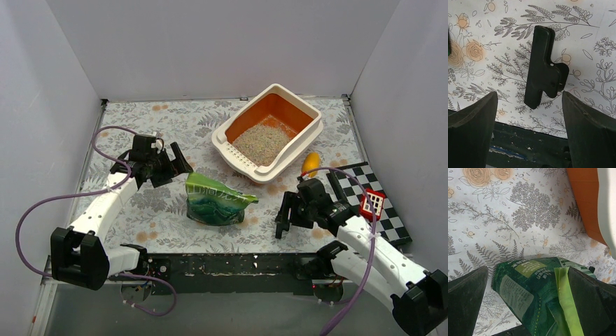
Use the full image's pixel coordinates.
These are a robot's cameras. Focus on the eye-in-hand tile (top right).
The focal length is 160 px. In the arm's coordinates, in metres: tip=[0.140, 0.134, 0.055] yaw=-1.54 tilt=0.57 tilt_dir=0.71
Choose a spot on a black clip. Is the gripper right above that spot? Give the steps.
Black clip: pixel (543, 67)
Where the gripper would land: (541, 80)
Error right in the picture ~ 0.001 m
Error up in the picture ~ 0.015 m
Picture right, in the arm's axes = (cos(yaw), sin(yaw)) = (cos(-1.54), sin(-1.54)) = (0.031, -1.000)
Picture up, in the arm's axes = (-sin(yaw), cos(yaw)) = (1.000, 0.031)
Move = error right * picture right + error up * picture up = 0.001 * (0.031, -1.000) + 0.015 * (1.000, 0.031) = (0.015, -0.001) m
Target = tip + move = (0.140, 0.134) + (0.015, -0.001) = (0.155, 0.133) m
Length of the move = sqrt(0.015**2 + (-0.001)**2) = 0.015 m
Lined up (within 0.02 m)? 0.015 < 0.02, so yes
